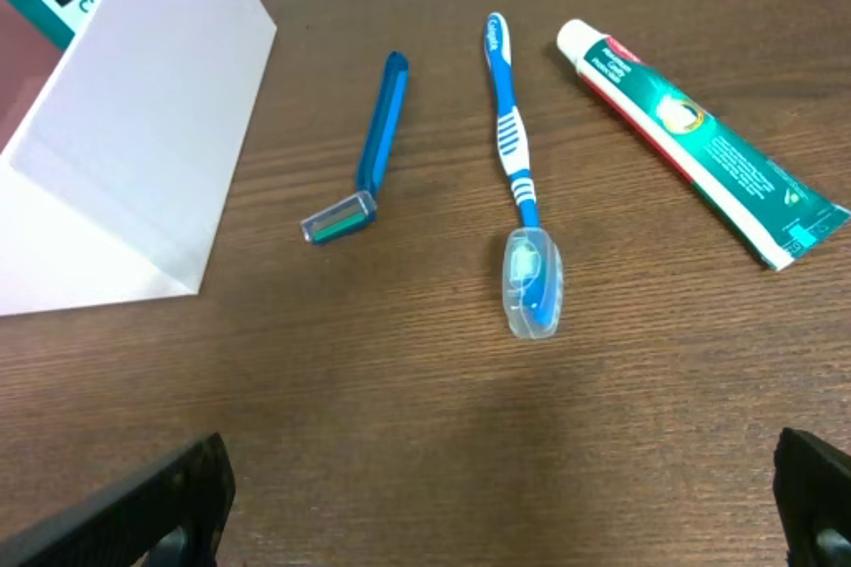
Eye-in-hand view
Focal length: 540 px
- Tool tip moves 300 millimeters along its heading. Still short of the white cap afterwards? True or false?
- False.
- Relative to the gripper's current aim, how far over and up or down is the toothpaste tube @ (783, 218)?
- Go 104 millimeters to the right and 8 millimeters up.
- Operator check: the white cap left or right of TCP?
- Right, I think.
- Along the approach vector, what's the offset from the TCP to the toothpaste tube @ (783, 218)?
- Roughly 110 millimeters ahead of the tips.
